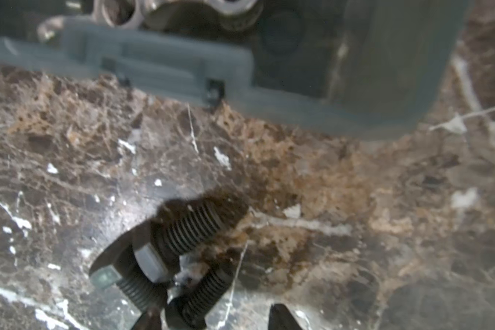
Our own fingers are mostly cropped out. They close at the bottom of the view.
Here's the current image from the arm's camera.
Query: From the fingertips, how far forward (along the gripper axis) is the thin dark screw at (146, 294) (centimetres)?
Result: About 1.2 cm.
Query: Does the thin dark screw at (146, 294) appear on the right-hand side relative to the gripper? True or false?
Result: False.
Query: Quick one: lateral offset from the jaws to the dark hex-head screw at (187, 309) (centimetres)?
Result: Left 1.1 cm.
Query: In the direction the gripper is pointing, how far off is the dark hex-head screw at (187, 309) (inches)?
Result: About 0.4 in.
